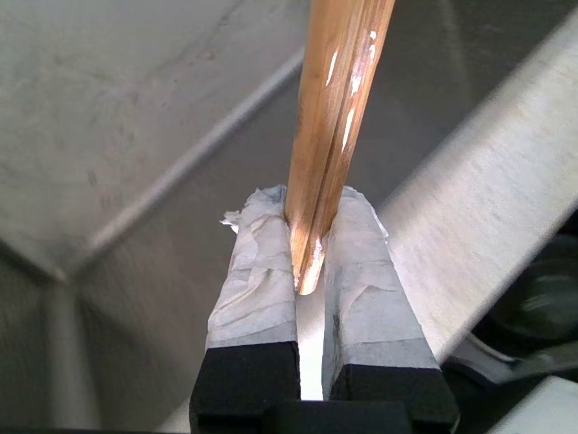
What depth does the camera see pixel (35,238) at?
32.5 cm
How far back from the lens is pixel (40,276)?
32.5 cm
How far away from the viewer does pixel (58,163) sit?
31.6 cm
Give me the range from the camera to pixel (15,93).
29.6 cm
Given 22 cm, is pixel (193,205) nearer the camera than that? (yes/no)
No
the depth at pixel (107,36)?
31.4 cm
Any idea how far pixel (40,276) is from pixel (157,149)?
14.0 cm
